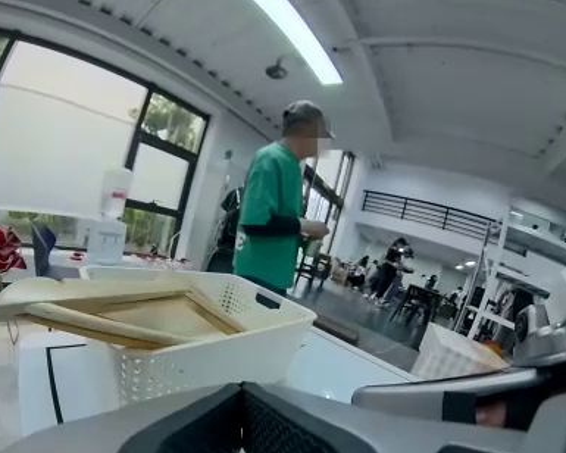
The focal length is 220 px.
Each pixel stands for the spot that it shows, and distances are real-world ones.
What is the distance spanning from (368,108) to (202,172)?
2.278 meters

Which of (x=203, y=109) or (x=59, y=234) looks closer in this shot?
(x=59, y=234)

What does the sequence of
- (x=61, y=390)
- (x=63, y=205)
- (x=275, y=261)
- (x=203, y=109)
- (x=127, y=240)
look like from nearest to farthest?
1. (x=61, y=390)
2. (x=275, y=261)
3. (x=63, y=205)
4. (x=127, y=240)
5. (x=203, y=109)

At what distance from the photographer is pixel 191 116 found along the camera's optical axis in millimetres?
2949

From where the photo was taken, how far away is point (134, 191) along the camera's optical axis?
2451mm

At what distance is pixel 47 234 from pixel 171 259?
5.077 ft

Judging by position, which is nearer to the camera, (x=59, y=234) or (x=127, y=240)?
(x=59, y=234)

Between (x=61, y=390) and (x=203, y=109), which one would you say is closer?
(x=61, y=390)

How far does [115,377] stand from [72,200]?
277.9 cm

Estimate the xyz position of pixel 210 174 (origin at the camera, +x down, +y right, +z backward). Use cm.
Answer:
(-70.7, -91.8, -283.7)

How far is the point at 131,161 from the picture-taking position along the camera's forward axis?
234.2 centimetres

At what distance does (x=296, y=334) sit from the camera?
1.136 ft

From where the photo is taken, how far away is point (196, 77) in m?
2.484

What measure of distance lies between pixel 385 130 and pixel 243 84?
6.248 ft

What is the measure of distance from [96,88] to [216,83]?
58.62 inches

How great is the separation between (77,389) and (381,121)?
3.393 m

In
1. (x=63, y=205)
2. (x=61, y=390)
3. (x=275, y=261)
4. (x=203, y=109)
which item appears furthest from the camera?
(x=203, y=109)

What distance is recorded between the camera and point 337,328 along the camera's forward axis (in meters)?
2.648

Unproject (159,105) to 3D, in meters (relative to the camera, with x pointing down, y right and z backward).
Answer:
(-1.648, -1.507, -2.525)

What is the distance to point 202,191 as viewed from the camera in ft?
9.403

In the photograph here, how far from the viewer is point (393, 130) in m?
2.779

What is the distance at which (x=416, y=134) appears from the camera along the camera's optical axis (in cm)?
278.8

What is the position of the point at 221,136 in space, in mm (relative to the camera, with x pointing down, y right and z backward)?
(-1334, -848, -3121)
